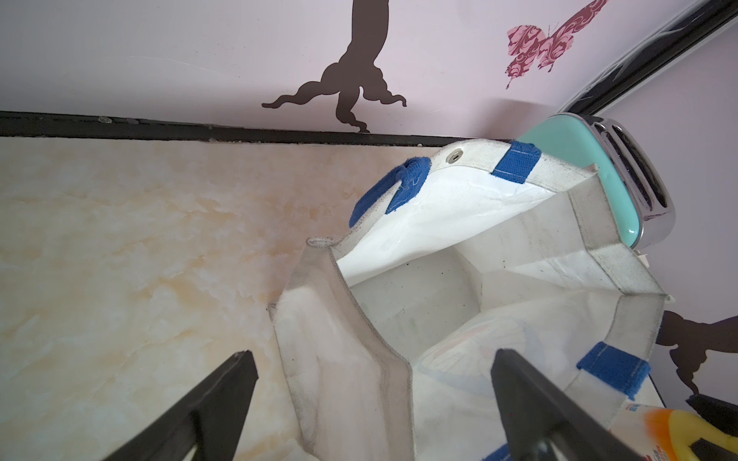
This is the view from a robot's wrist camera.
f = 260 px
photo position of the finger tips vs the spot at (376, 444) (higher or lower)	higher
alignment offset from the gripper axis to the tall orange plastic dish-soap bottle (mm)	right 275, then down 193
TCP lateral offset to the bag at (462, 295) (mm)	right 154
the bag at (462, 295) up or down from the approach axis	down
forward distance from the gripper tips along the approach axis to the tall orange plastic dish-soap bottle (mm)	73
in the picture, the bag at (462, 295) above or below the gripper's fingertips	above
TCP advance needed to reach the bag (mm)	272
